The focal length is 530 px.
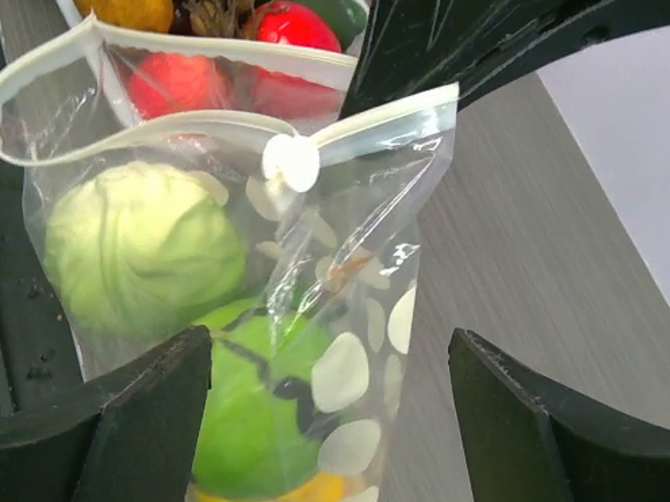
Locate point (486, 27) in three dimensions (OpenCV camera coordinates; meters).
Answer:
(0.044, -0.064, 0.156)

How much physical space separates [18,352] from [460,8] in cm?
34.3

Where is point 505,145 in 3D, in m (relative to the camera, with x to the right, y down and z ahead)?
(0.221, -0.136, 0.692)

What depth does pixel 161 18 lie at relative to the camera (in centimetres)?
33.5

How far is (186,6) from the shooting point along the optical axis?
0.36 meters

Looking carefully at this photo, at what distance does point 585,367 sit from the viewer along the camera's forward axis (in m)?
0.57

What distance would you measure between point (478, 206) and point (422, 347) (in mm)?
205

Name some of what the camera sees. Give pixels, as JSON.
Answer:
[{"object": "green pepper", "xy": [257, 422]}]

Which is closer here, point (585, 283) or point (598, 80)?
point (585, 283)

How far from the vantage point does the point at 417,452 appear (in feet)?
1.43

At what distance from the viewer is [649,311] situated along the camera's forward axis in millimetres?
674

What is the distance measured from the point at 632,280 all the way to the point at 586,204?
11.6 cm

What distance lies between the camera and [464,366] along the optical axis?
130 mm

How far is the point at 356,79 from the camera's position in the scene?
0.18 metres

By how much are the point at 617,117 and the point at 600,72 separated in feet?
0.23

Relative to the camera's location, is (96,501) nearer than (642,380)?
Yes

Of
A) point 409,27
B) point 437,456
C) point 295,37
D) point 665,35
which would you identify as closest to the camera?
point 409,27

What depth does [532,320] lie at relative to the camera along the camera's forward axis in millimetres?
570
